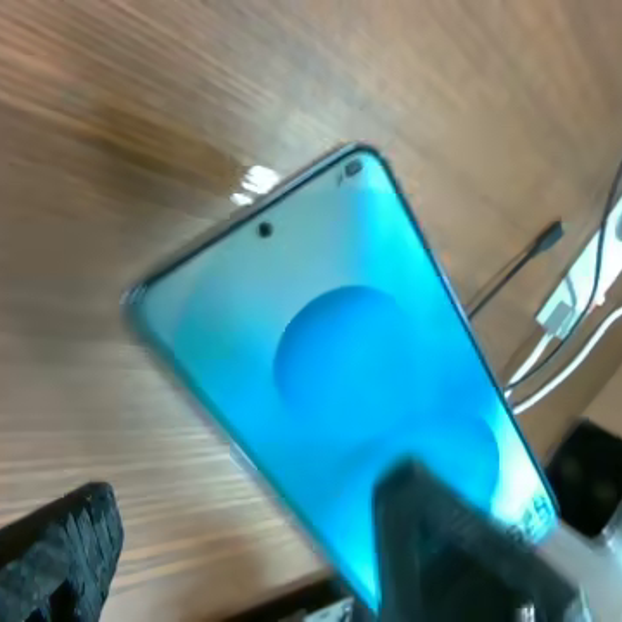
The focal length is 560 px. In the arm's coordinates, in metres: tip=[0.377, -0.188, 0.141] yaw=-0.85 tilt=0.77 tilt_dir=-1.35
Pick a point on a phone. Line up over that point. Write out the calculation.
Phone: at (301, 320)
Spot straight below the gripper: (240, 335)
Error right in the image ≈ 0.014 m
Error up in the image ≈ -0.003 m
Image right, in the arm's axes = (cos(yaw), sin(yaw)) = (cos(-0.85), sin(-0.85)) = (0.660, -0.751)
Image up, in the arm's axes = (-sin(yaw), cos(yaw)) = (0.751, 0.660)
Move = error right × image right + error up × image up = 0.014 × (0.660, -0.751) + (-0.003) × (0.751, 0.660) = (0.007, -0.012) m
New position = tip + move = (0.377, -0.188) + (0.007, -0.012) = (0.384, -0.200) m
Distance to move = √(0.007² + (-0.012)²) = 0.014 m
Lined up already (within 0.02 m)? 0.014 < 0.02, so yes
